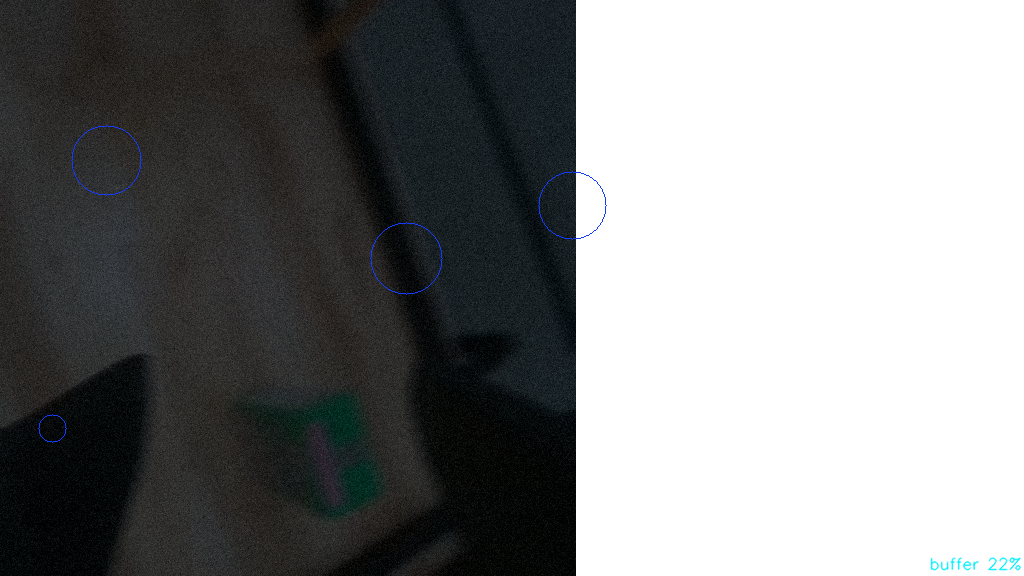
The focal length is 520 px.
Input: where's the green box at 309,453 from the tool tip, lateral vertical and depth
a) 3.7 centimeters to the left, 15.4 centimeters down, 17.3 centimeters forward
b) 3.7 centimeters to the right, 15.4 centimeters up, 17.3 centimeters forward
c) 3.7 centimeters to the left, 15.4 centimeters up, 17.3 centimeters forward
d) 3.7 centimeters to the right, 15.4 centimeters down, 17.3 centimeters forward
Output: d
